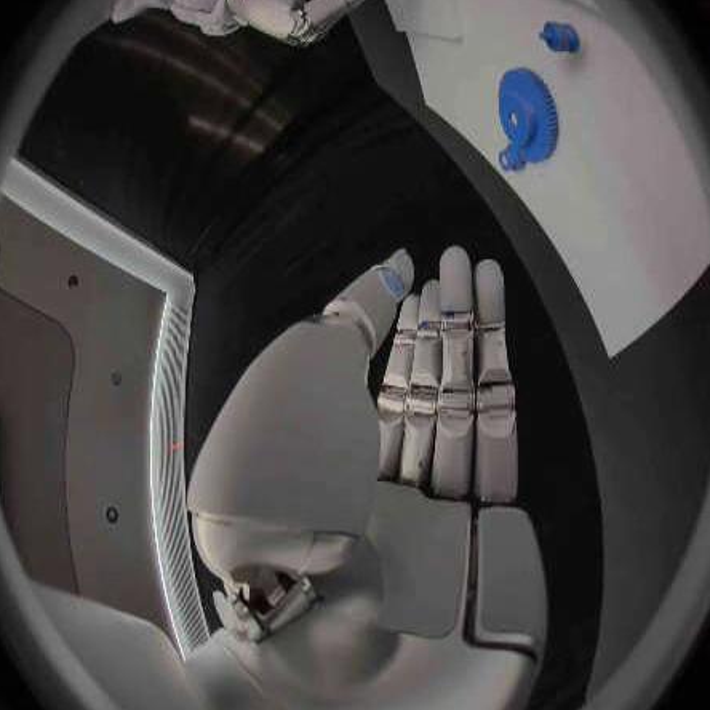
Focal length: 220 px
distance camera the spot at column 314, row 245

103.9 centimeters.

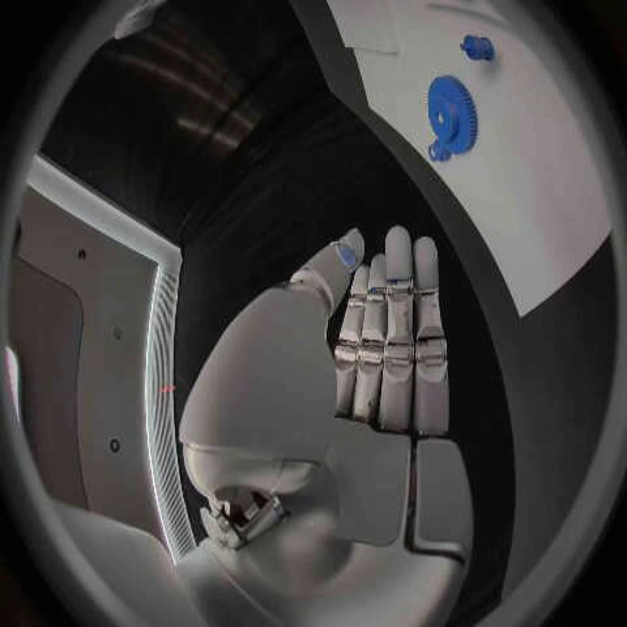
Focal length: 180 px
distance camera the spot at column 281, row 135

122.5 centimeters.

